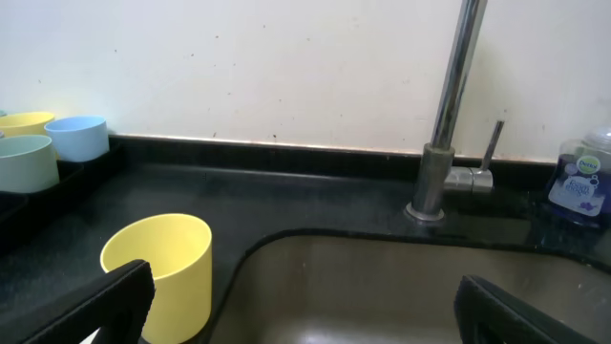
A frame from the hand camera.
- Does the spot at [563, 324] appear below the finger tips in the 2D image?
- Yes
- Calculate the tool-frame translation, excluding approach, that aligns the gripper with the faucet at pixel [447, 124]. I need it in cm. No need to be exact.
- 16 cm to the right / 4 cm down
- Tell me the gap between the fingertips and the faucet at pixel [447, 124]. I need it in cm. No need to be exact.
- Around 32 cm
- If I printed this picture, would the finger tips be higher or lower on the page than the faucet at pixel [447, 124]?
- Lower
